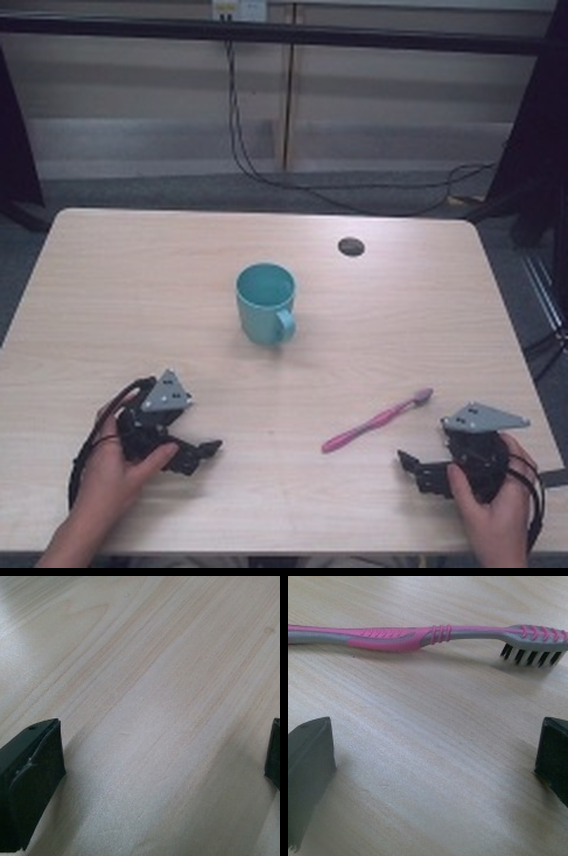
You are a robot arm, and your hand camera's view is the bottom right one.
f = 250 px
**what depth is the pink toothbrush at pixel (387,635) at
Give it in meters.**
Roughly 0.123 m from the viewpoint.

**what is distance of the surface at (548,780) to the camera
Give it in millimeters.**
The camera is 93 mm from the surface at (548,780).

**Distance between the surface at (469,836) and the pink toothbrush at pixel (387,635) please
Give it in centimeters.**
Roughly 9.5 cm in a straight line.

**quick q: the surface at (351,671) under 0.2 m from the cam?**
Yes

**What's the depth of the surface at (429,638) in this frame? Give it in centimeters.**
The depth is 12.1 cm.

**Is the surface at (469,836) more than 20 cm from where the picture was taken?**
No

